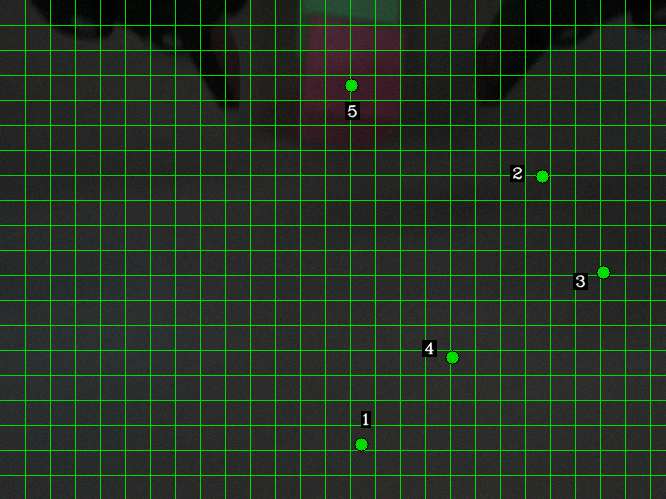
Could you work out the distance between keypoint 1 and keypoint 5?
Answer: 0.245 m.
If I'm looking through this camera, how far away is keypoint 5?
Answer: 0.242 m.
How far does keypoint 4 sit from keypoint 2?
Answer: 0.164 m.
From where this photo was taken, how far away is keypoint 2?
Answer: 0.326 m.
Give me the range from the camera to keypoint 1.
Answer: 0.290 m.
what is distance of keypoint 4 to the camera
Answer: 0.304 m.
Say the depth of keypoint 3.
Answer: 0.329 m.
